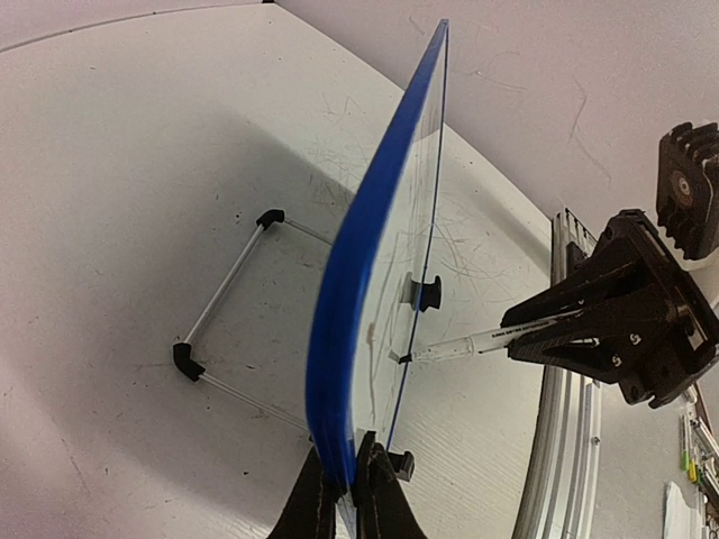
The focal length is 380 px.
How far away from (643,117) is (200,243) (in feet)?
2.336

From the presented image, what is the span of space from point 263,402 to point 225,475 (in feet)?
0.178

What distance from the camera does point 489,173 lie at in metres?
0.624

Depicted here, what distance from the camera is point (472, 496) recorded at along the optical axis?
0.841 feet

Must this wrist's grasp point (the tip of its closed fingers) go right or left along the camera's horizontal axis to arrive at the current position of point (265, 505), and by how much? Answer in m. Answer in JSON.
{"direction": "left", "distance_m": 0.050}

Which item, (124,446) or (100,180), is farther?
(100,180)

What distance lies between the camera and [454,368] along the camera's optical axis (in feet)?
1.069

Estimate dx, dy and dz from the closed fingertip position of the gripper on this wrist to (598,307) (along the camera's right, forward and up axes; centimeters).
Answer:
(11.5, 5.8, 3.1)

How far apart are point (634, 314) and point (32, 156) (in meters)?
0.415

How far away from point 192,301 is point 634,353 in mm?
267

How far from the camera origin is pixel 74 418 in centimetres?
16.4

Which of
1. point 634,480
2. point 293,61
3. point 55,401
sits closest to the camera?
point 55,401

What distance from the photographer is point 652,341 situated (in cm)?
14.3

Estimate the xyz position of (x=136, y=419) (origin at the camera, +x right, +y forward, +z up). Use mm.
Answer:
(-122, 183, -90)

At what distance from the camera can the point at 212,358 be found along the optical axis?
229mm

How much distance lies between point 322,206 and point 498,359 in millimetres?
234

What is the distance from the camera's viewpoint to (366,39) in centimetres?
66.2

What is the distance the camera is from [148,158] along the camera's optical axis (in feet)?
0.955

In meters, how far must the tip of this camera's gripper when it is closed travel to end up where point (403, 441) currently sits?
0.189

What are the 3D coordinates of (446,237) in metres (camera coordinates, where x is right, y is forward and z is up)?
(0.113, 0.436, 0.029)

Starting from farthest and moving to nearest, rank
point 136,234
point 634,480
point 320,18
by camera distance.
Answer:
point 320,18 > point 634,480 > point 136,234

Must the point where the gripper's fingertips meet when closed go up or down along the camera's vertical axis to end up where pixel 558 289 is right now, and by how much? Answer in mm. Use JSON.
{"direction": "up", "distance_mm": 39}

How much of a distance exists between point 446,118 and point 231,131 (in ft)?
1.511

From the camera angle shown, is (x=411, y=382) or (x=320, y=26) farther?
(x=320, y=26)

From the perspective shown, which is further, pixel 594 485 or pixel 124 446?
pixel 594 485

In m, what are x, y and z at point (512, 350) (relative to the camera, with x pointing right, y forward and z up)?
(0.077, 0.166, -0.042)

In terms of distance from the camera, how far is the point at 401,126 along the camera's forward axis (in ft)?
0.248
